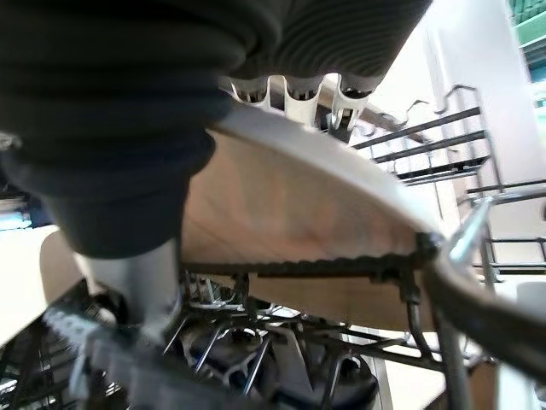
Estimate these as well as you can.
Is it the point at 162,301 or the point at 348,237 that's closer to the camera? the point at 162,301
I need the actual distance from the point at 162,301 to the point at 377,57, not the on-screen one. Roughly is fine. 4in
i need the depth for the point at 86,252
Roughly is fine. 3in
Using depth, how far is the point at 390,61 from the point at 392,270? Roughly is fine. 3in
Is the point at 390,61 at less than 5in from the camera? yes
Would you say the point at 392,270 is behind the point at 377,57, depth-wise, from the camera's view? yes
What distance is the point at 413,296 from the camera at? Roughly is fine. 5in
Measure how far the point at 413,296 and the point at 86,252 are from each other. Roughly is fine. 5in
